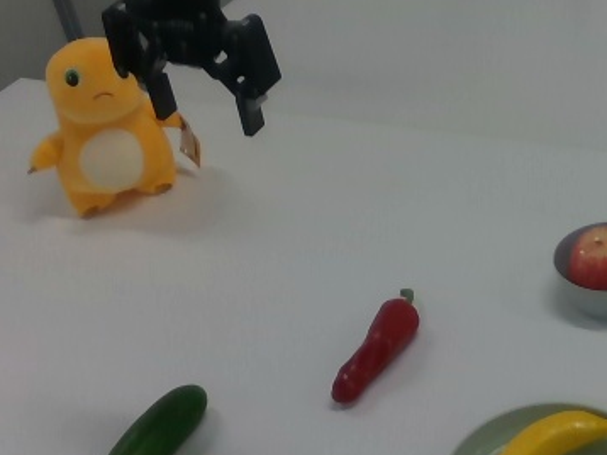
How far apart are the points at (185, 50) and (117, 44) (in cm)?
8.0
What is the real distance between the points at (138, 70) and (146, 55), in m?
0.03
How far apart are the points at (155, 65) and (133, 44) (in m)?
0.05
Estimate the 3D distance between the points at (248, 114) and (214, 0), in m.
0.10
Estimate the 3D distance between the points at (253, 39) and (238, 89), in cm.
4.6
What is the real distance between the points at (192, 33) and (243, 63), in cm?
4.9
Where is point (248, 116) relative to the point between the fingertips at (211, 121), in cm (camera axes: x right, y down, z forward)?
3.8, -0.2, -3.6
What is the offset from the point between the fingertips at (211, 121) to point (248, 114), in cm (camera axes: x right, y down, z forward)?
3.8, -0.3, -3.7
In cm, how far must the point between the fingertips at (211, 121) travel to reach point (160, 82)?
5.5
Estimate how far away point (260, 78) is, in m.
0.81
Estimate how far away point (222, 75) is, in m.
0.82
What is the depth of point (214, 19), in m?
0.80
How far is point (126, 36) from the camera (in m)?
0.86
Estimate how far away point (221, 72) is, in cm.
81.7
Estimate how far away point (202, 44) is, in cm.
81.4
